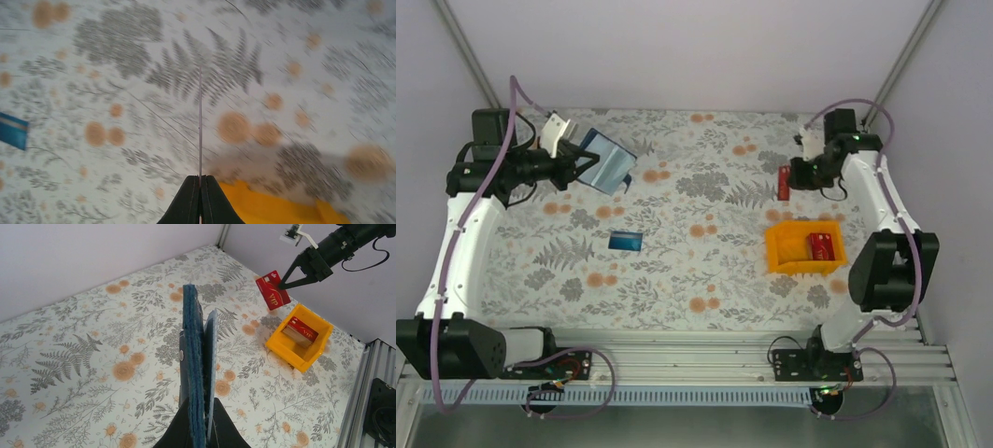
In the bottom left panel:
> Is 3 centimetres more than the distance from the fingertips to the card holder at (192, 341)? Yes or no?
no
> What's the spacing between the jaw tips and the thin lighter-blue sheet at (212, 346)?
39 millimetres
